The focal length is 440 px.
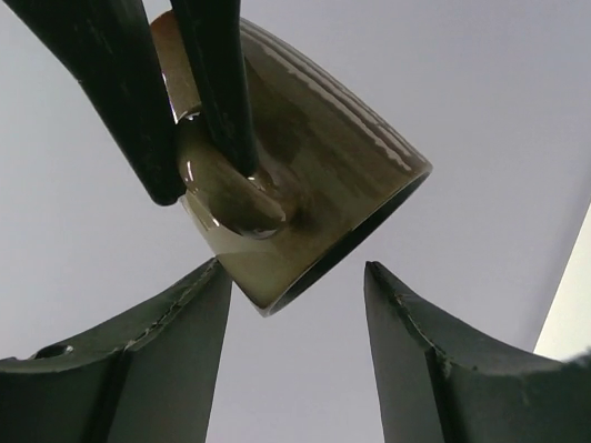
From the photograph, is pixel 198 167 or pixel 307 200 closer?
pixel 198 167

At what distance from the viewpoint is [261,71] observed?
11.2cm

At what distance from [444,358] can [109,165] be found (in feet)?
2.15

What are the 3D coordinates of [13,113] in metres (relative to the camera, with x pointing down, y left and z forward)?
(-0.163, 0.426, 0.668)

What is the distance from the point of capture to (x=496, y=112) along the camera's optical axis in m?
0.65

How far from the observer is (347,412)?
2.135 feet

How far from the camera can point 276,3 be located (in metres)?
0.70

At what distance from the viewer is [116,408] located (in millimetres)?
67

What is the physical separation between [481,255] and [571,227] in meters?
0.14

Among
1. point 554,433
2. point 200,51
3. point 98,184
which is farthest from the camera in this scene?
point 98,184

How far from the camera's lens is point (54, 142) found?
0.66 metres

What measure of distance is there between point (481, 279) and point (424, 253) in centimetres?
9.0

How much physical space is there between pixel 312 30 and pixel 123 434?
71.0 cm

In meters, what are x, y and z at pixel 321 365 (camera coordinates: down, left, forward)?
(0.218, -0.040, 0.660)

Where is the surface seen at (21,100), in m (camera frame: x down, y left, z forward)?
(-0.183, 0.414, 0.667)

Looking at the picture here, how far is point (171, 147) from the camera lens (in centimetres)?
8.3

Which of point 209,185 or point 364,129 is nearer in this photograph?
point 209,185

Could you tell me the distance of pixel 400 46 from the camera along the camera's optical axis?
26.53 inches

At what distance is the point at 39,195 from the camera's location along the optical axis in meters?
0.66

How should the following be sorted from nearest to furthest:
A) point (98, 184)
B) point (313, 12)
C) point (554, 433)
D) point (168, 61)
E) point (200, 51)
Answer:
point (554, 433) → point (200, 51) → point (168, 61) → point (98, 184) → point (313, 12)

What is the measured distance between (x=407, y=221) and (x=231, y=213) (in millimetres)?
600

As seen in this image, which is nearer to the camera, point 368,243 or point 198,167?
point 198,167

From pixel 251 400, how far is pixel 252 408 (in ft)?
0.04
